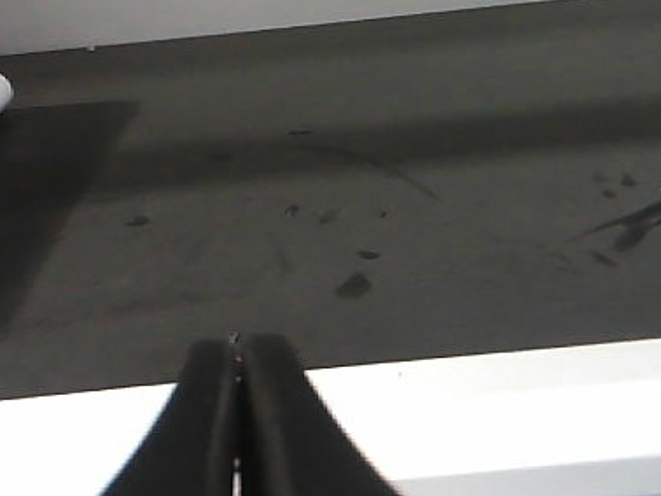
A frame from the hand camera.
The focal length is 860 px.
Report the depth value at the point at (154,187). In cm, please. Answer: 61.1 centimetres.
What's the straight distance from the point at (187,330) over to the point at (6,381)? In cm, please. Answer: 9.3 centimetres.
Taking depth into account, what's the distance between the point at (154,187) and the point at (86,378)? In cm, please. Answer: 22.6 centimetres.
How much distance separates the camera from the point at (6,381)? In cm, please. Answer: 41.0 centimetres.
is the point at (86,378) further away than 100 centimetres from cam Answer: No.
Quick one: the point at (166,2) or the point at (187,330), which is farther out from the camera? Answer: The point at (166,2).
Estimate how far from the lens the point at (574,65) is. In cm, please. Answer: 81.7 centimetres.
